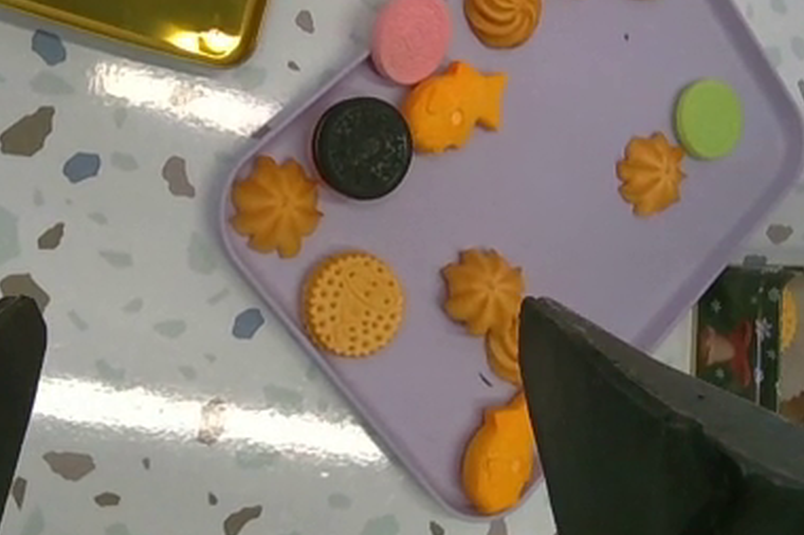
How wide should I open the fingers to get around the fish-shaped cookie seen at [462, 98] in millimeters?
Answer: Around 30 millimetres
What's the z-distance of the lilac tray from the camera in millimeters?
Answer: Around 417 millimetres
camera to the fish-shaped cookie seen at [462, 98] distance pls
(in millimeters)
Answer: Around 388 millimetres
What distance separates the fish-shaped cookie seen at [462, 98] from the lilac tray seen at [527, 193] in millimeters?
Answer: Around 66 millimetres
